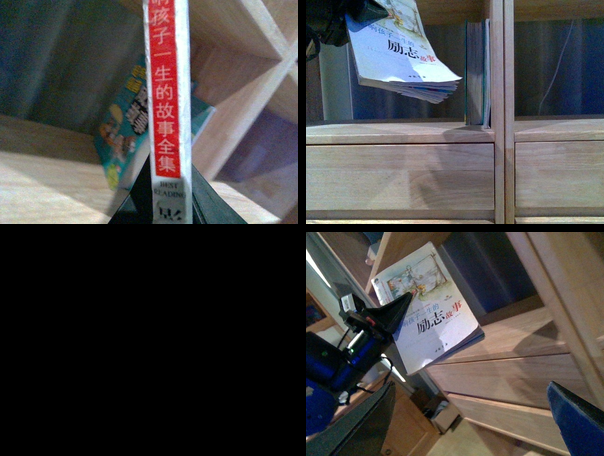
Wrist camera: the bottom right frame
Q1. remaining TCP advance to the paperback seen at (431, 316) (inches)?
A1. roughly 7.9 in

Q2. side-to-side offset of the paperback seen at (431, 316) from fingertips
Give it in inches.
A2. left: 1.8 in

